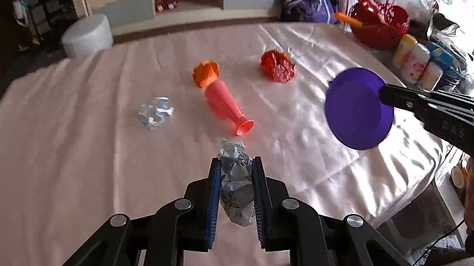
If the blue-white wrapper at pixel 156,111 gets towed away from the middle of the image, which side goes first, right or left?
Left
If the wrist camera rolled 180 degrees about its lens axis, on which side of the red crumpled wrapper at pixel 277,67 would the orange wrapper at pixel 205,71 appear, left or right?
Right
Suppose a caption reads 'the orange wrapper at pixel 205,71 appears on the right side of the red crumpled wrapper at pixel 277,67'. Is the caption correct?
No
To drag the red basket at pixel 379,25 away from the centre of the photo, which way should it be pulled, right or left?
Right
